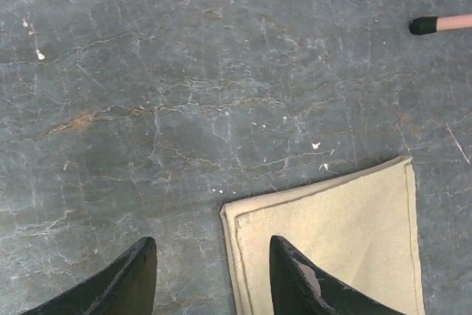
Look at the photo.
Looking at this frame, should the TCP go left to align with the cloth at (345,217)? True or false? false
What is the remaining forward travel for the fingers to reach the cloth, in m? 0.168 metres
